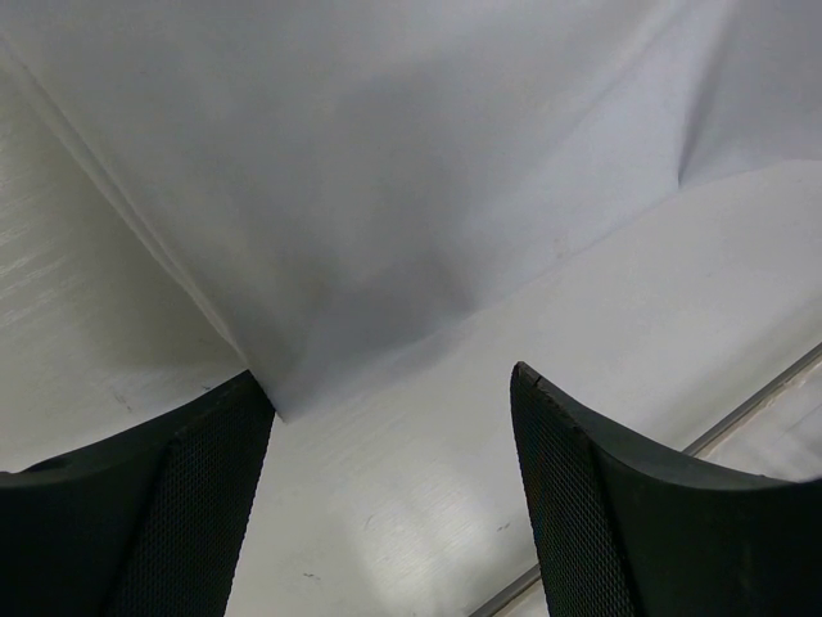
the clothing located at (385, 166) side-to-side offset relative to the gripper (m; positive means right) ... -0.001
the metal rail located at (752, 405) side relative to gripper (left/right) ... right
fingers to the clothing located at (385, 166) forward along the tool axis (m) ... 0.034
